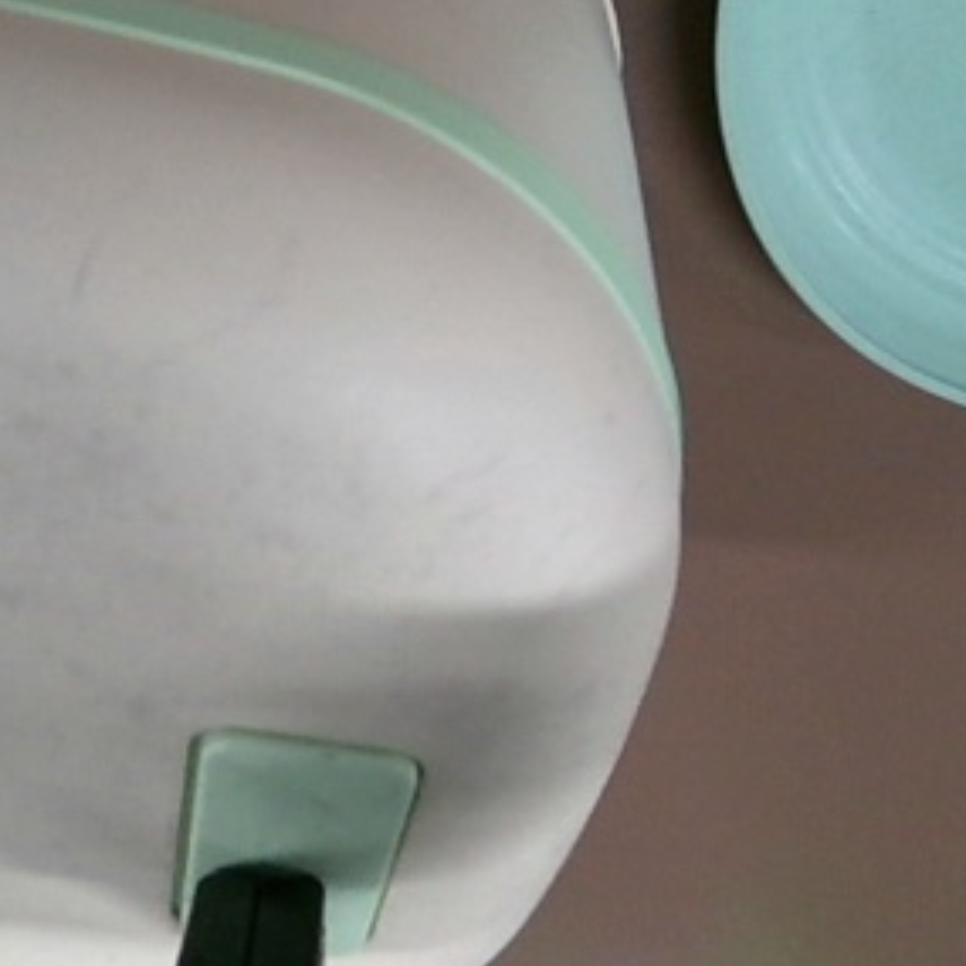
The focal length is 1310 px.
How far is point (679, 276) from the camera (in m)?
0.310
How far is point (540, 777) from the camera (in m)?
0.146
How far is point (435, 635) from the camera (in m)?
0.131
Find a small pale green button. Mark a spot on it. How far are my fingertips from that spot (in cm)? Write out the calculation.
Where the fingertips would meet: pixel (272, 912), depth: about 15.5 cm
Small pale green button: pixel (320, 808), depth: about 14.7 cm
Ahead = object depth - fingertip depth = 14.7 - 15.5 = -0.8 cm
Right of the fingertips: about 0.6 cm
Down from the fingertips: about -1.4 cm
Straight-line distance = sqrt(ahead^2 + right^2 + down^2) = sqrt((-0.8)^2 + 0.6^2 + (-1.4)^2) = 1.7 cm
